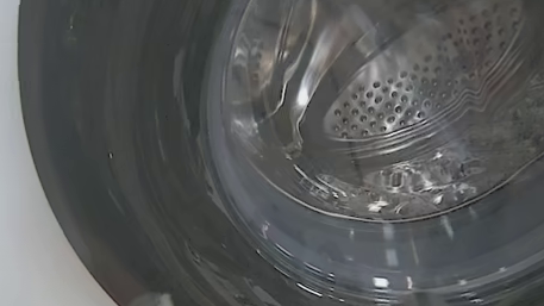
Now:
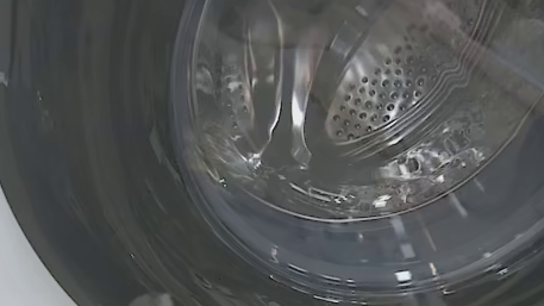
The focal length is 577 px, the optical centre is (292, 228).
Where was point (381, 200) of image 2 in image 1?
[376, 205]
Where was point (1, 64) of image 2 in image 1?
out of view
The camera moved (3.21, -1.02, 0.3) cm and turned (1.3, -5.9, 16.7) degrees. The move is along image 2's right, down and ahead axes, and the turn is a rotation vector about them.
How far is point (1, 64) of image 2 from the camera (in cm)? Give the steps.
In image 1: out of view, so can't triangulate
Estimated depth ≈ 27.0 cm
